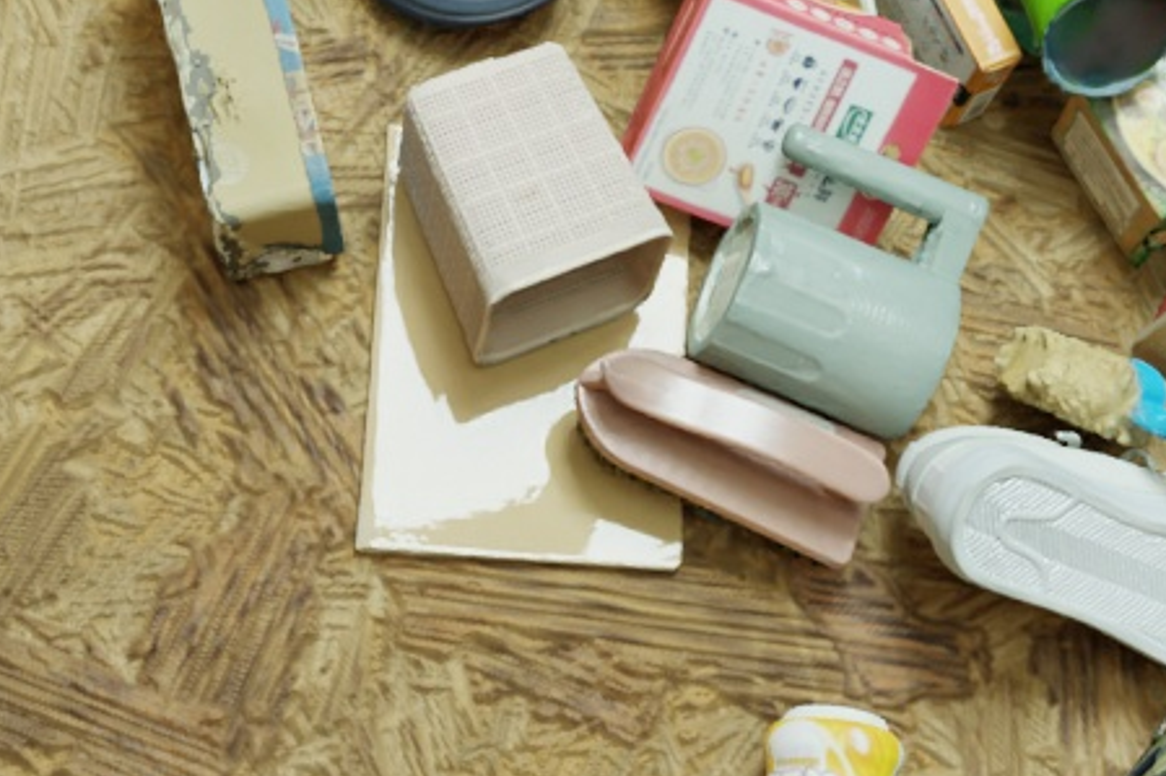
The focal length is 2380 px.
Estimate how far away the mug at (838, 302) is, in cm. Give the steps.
Opposite edges: (894, 159), (789, 402)
Physical size ≈ 12.2 cm
Apparent size = √((894 − 789)² + (402 − 159)²) = 265 px
Distance = focal length × physical size / apparent size = 2380 × 12.2 / 265 = 109.6 cm
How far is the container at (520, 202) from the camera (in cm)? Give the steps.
Opposite edges: (473, 63), (584, 330)
Physical size ≈ 13.1 cm
Apparent size = √((584 − 473)² + (330 − 63)²) = 289 px
Distance = focal length × physical size / apparent size = 2380 × 13.1 / 289 = 107.9 cm
